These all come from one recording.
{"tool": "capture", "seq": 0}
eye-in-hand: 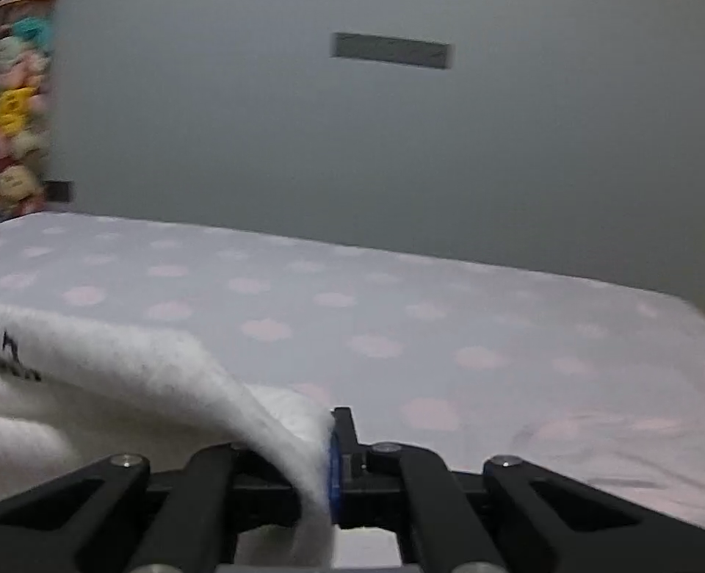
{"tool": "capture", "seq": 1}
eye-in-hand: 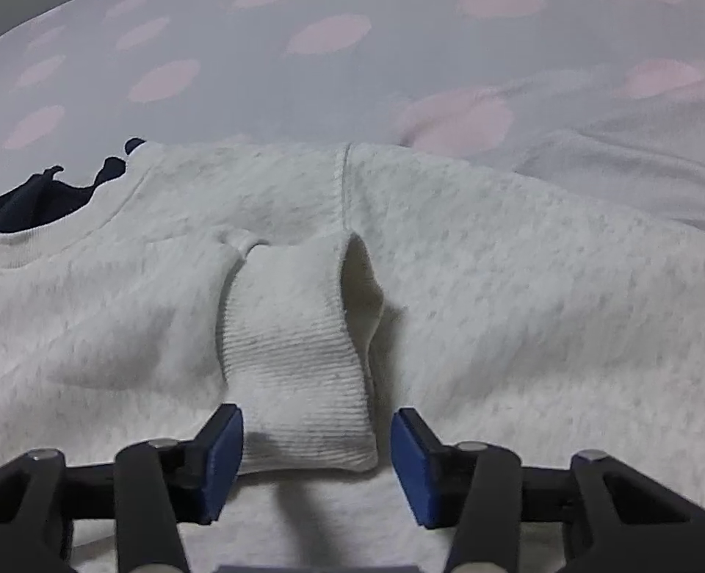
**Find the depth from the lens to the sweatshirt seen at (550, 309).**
0.18 m

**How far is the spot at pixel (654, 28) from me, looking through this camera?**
0.32 m

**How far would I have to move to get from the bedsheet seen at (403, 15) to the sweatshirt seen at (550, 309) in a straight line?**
0.30 m

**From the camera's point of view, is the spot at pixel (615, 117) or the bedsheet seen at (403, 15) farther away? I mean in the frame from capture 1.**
the bedsheet seen at (403, 15)

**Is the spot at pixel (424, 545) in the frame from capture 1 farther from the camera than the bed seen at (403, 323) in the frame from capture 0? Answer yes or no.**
no

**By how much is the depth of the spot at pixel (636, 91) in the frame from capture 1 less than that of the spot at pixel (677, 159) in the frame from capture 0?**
1.38 m

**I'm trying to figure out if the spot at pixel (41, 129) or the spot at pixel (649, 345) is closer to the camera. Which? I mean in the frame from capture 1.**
the spot at pixel (649, 345)

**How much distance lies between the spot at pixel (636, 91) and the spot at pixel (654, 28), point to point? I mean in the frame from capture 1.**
0.10 m

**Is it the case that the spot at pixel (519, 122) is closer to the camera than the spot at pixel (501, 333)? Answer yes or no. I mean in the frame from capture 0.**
no

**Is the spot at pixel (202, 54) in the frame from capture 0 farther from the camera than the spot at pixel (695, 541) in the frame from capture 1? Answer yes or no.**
yes

